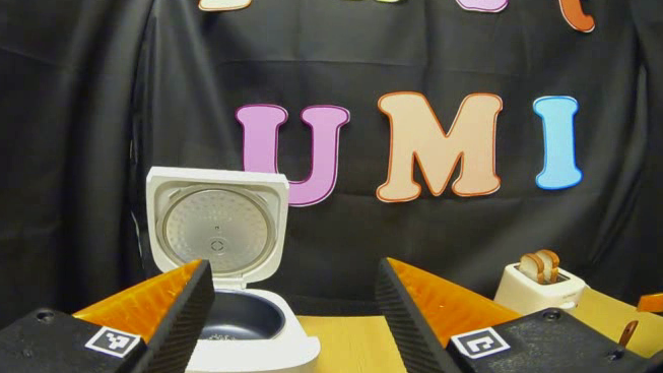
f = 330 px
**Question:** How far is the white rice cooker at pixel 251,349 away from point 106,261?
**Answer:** 522 mm.

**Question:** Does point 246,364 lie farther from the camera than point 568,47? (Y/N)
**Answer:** N.

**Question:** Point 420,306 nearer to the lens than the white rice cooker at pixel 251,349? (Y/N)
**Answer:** Y.

